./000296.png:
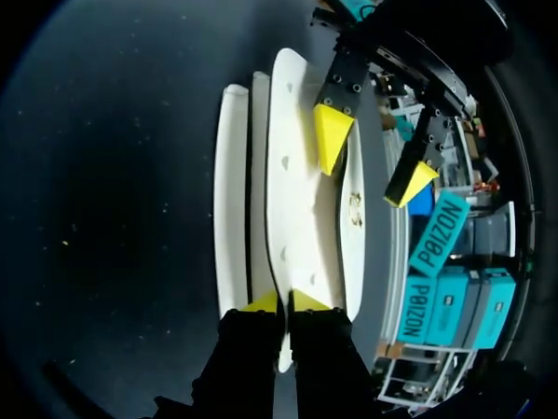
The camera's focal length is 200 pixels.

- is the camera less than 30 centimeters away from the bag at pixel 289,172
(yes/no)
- Yes.
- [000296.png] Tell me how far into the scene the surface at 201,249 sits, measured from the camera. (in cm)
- Around 12 centimeters.
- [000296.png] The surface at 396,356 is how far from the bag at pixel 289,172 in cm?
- Around 111 centimeters.
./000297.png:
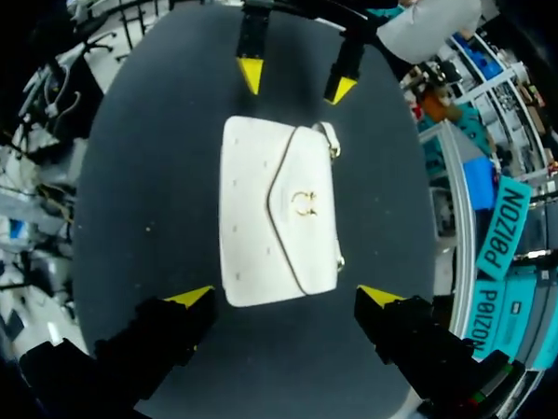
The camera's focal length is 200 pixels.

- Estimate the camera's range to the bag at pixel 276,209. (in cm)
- Around 20 centimeters.
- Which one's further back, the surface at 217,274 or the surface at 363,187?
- The surface at 363,187.
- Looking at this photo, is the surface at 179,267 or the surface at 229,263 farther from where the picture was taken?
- The surface at 179,267.
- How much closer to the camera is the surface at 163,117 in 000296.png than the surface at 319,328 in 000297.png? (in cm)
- 15 centimeters.
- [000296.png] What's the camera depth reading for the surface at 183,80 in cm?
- Around 11 centimeters.
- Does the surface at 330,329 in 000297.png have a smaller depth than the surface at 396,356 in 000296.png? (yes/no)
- Yes.
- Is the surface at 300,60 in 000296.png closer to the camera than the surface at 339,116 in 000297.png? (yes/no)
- Yes.
